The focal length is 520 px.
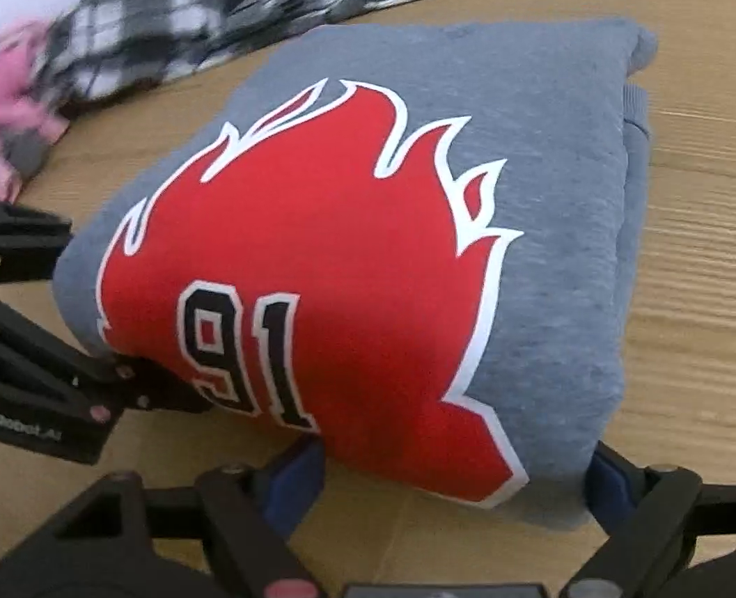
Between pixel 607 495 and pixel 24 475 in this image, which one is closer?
pixel 607 495

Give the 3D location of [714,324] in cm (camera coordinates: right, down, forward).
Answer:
(11.2, 0.5, 14.1)

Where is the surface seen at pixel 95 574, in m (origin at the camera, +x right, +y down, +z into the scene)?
(-0.040, 0.036, 0.058)

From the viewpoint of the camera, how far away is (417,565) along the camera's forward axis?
0.396 ft

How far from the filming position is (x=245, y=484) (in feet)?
0.31

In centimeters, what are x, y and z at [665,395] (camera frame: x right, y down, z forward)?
(8.6, 2.6, 13.0)

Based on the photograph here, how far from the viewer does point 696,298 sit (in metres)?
0.15

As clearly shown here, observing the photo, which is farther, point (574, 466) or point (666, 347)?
point (666, 347)

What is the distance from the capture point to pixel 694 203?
18.8cm

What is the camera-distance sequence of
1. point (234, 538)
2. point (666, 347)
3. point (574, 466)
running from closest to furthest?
point (234, 538)
point (574, 466)
point (666, 347)

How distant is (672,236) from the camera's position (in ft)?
0.58

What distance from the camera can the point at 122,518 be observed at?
7.3 cm

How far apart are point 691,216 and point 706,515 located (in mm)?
150

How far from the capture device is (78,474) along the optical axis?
0.18 metres

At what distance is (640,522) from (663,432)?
0.218ft

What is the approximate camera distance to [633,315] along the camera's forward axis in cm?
15.4

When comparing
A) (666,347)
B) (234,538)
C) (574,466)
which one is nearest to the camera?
(234,538)

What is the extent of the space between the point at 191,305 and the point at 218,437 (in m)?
0.06

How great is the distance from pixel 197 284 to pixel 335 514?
0.245ft

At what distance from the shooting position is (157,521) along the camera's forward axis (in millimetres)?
82

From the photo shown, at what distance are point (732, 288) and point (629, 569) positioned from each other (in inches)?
5.45

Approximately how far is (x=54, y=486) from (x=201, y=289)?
0.12 m
